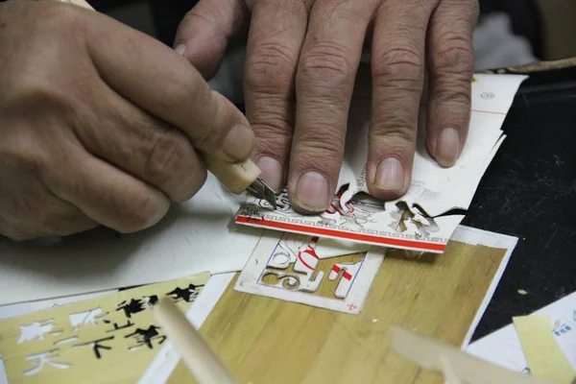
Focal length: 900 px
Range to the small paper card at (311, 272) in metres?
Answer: It's about 0.349 m away.
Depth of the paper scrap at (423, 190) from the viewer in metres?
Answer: The paper scrap at (423, 190) sits about 0.373 m away.
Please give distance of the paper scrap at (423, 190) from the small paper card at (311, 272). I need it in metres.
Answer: My estimate is 0.062 m.
